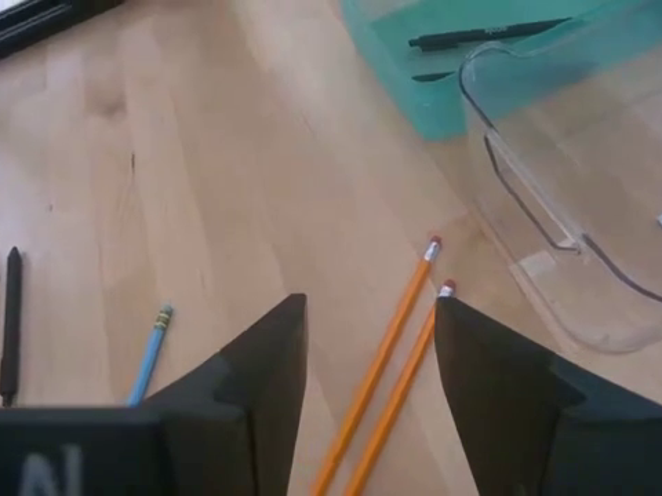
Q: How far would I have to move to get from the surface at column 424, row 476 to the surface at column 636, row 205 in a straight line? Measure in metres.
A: About 0.217 m apart.
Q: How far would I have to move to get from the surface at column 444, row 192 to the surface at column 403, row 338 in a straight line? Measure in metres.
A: About 0.114 m apart.
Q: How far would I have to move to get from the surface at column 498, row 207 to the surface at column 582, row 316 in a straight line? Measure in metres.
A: About 0.090 m apart.
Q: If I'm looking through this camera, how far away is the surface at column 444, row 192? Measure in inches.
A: Estimated at 12.8 in.
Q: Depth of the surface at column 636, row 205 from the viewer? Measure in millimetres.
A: The surface at column 636, row 205 sits about 287 mm away.
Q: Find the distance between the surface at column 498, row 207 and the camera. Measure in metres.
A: About 0.310 m.
